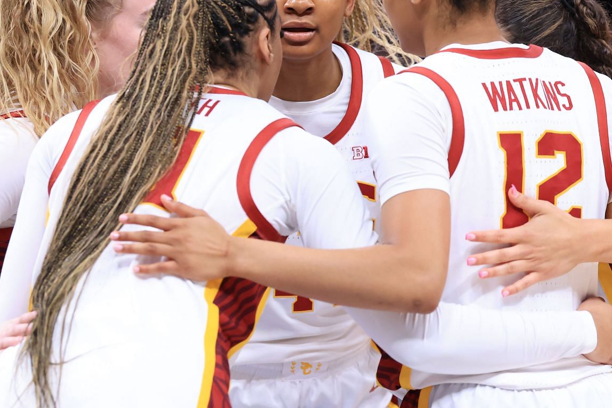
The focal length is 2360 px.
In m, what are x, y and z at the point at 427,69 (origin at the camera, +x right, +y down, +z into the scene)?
(0.27, -0.30, 5.18)

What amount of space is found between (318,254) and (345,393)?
1.54 metres

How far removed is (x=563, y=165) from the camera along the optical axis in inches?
206

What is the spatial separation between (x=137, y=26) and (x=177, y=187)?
180 centimetres

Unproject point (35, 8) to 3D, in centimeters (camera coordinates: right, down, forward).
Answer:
(-71, -51, 618)

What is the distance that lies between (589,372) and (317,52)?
164cm

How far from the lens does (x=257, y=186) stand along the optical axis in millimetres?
4699

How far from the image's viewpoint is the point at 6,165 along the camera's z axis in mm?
5533

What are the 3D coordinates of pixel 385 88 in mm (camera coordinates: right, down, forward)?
(175, -253, 5164)

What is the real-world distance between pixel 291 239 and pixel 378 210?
406 millimetres

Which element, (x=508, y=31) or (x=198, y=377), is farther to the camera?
(x=508, y=31)

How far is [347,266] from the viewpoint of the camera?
4636 millimetres

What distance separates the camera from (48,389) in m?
4.39

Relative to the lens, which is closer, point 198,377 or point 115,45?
point 198,377

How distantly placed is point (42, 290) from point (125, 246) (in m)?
0.21

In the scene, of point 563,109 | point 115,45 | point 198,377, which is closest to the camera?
point 198,377

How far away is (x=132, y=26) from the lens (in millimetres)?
6409

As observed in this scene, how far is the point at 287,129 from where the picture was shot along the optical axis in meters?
4.83

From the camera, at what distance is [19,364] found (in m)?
4.55

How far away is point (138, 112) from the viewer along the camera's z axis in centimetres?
484

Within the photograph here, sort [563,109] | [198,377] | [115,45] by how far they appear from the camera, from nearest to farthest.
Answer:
1. [198,377]
2. [563,109]
3. [115,45]

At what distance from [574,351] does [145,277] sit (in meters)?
1.08

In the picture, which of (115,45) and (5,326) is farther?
(115,45)
